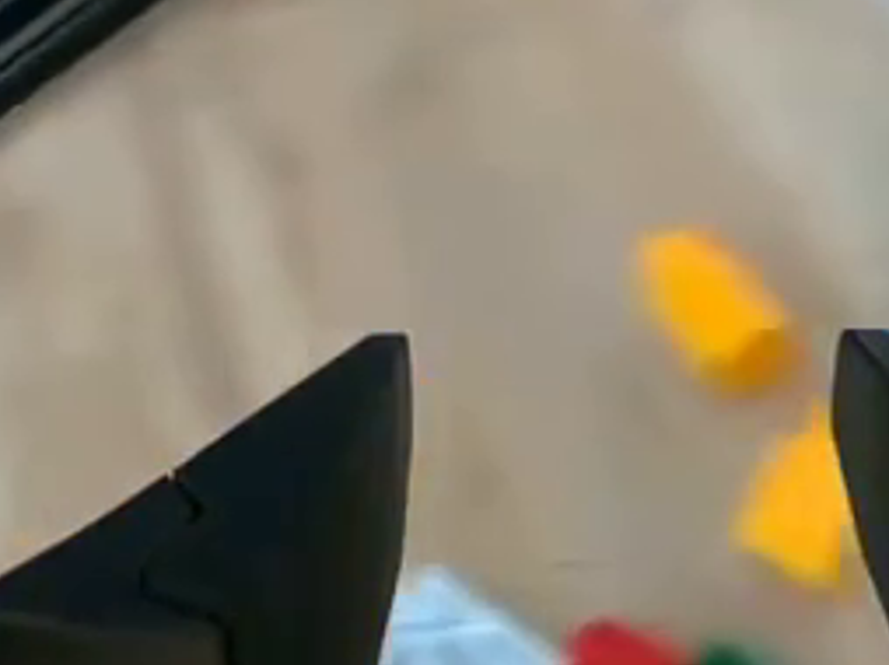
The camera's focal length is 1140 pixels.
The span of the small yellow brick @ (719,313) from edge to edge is 3.6 centimetres.
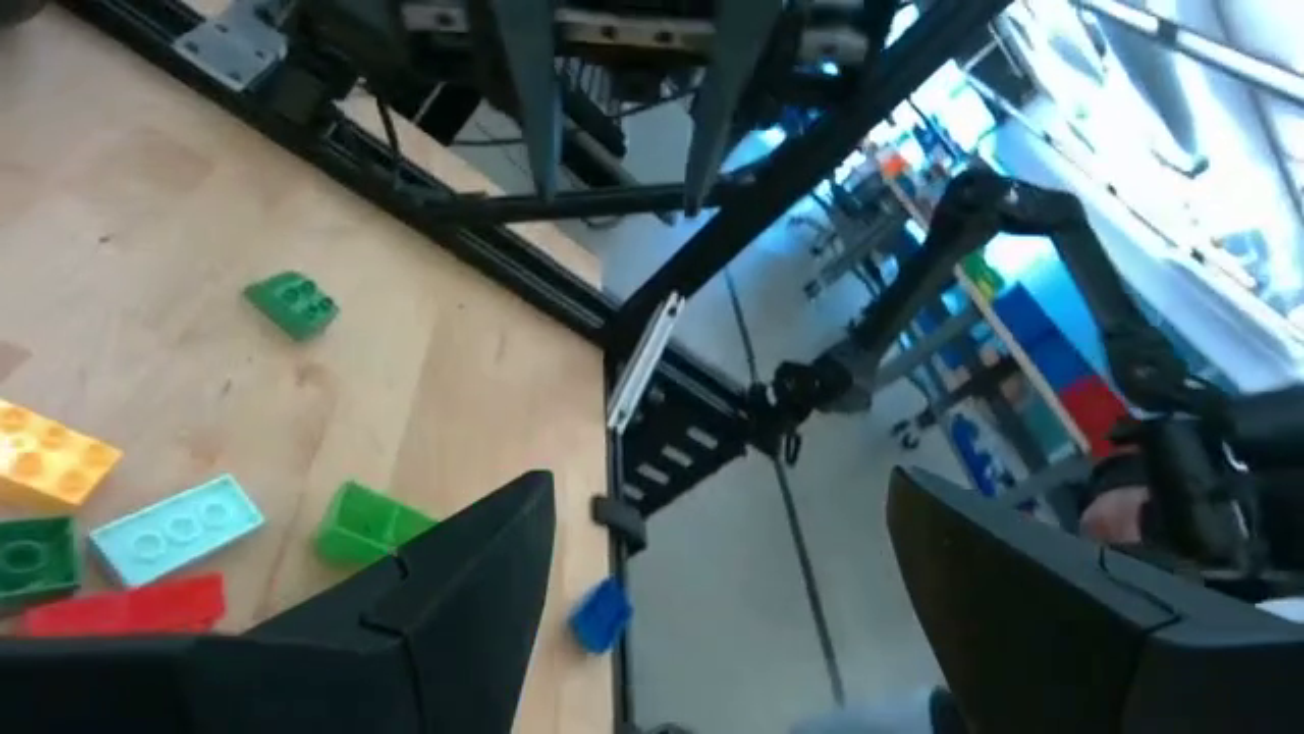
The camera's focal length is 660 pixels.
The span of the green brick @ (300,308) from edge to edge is 4.8 centimetres.
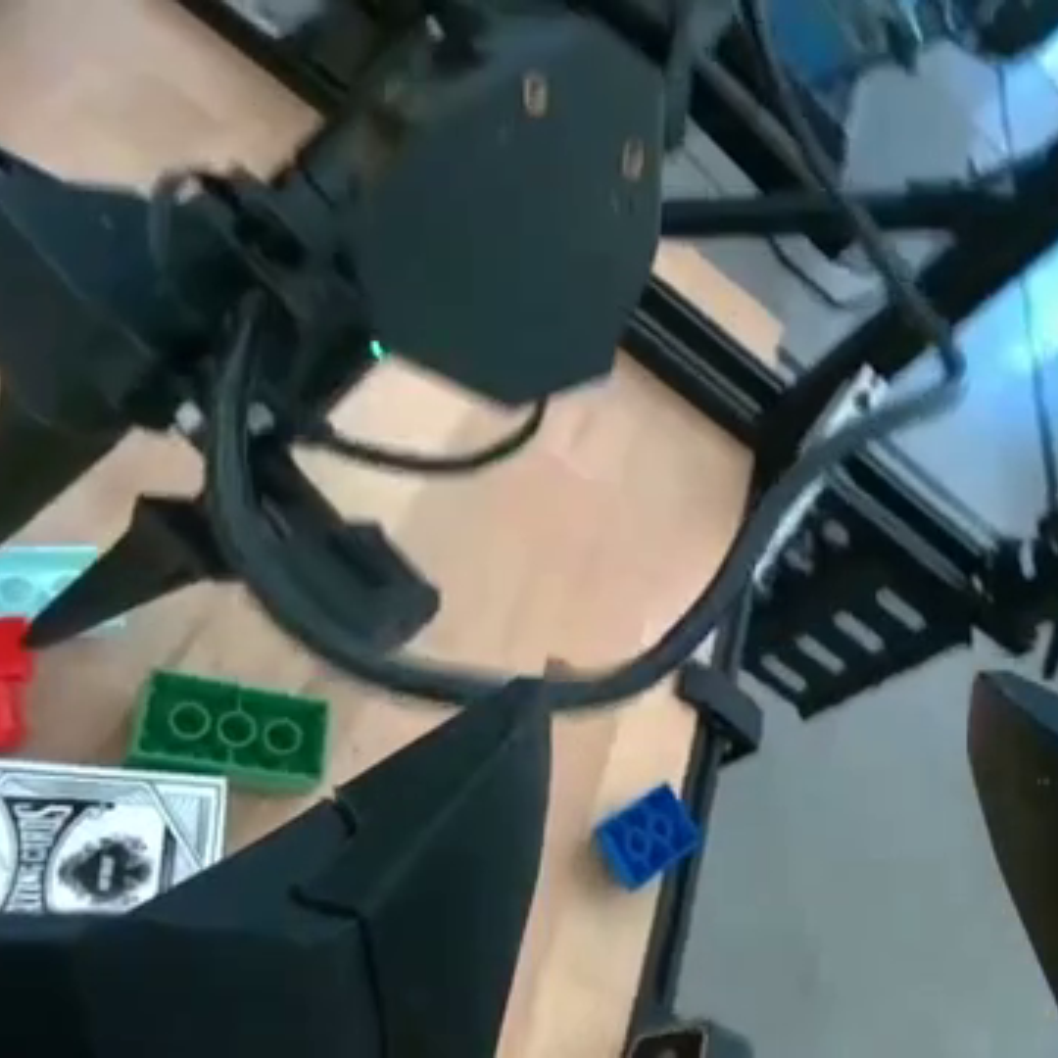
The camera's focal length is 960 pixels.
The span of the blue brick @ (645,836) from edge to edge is 3.1 centimetres.
